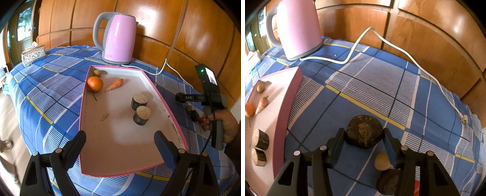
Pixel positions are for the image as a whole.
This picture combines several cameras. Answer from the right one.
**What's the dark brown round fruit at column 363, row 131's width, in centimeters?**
Around 4.5 centimeters.

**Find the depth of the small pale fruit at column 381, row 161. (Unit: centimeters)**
Around 9.7 centimeters.

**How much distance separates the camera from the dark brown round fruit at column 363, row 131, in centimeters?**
Around 10.3 centimeters.

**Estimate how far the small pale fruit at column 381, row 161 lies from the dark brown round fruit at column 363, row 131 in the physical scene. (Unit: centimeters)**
Around 4.5 centimeters.

